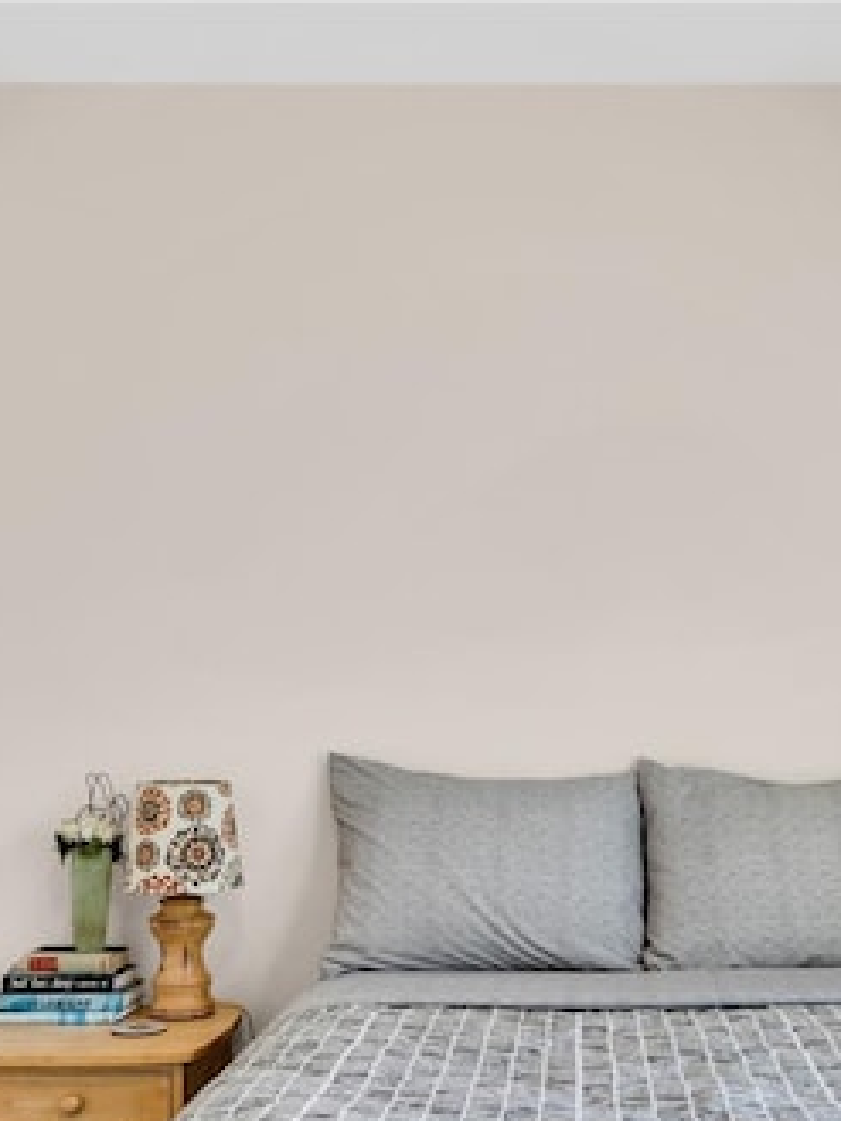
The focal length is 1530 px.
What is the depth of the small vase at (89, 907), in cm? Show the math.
Endpoints: (89, 849), (94, 954)
Actual size ≈ 20.9 cm
Size in pixels = √((94 - 89)² + (954 - 849)²) = 105 px
Depth = focal length × actual size / size in pixels = 1530 × 20.9 / 105 = 304.5 cm
